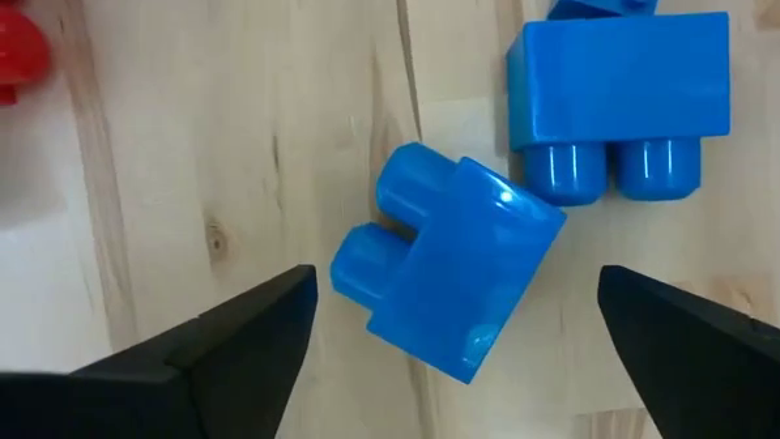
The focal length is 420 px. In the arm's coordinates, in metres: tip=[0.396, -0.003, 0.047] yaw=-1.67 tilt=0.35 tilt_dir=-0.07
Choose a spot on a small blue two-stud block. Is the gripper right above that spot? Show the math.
Small blue two-stud block: pixel (444, 278)
Spot straight below the gripper: (455, 268)
Offset right in the picture ≈ -0.004 m
Offset up in the picture ≈ -0.003 m
Picture right, in the arm's axes = (cos(yaw), sin(yaw)) = (cos(-1.67), sin(-1.67)) = (-0.099, -0.995)
Picture up, in the arm's axes = (-sin(yaw), cos(yaw)) = (0.995, -0.099)
Move = offset right × picture right + offset up × picture up = -0.004 × (-0.099, -0.995) + (-0.003) × (0.995, -0.099) = (-0.003, 0.004) m
Target = tip + move = (0.396, -0.003) + (-0.003, 0.004) = (0.393, 0.001) m
Length of the move = √((-0.003)² + 0.004²) = 0.005 m
Lined up (within 0.02 m)? 0.005 < 0.02, so yes
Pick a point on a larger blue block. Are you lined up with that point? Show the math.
Larger blue block: pixel (616, 85)
Spot straight below the gripper: (455, 268)
Offset right in the picture ≈ 0.050 m
Offset up in the picture ≈ 0.056 m
Picture right, in the arm's axes = (cos(yaw), sin(yaw)) = (cos(-1.67), sin(-1.67)) = (-0.099, -0.995)
Picture up, in the arm's axes = (-sin(yaw), cos(yaw)) = (0.995, -0.099)
Move = offset right × picture right + offset up × picture up = 0.050 × (-0.099, -0.995) + 0.056 × (0.995, -0.099) = (0.051, -0.055) m
Target = tip + move = (0.396, -0.003) + (0.051, -0.055) = (0.447, -0.058) m
Length of the move = √(0.051² + (-0.055)²) = 0.075 m
Lined up (within 0.02 m)? 0.075 ≥ 0.02, so no
